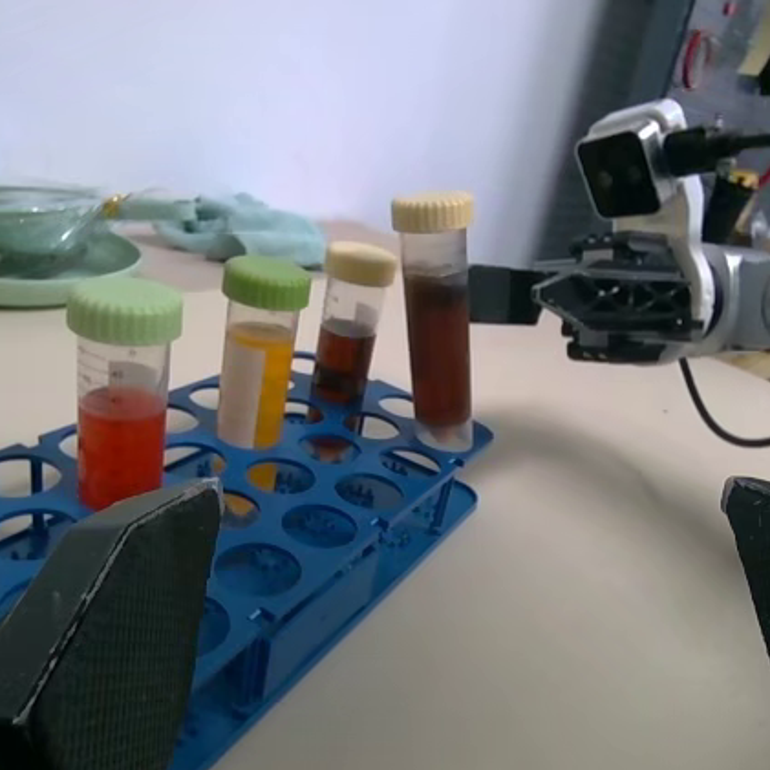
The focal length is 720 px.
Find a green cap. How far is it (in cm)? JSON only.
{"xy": [128, 311], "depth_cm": 21.9}
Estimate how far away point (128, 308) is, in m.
0.219
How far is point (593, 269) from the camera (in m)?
0.362
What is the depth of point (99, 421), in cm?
23.3
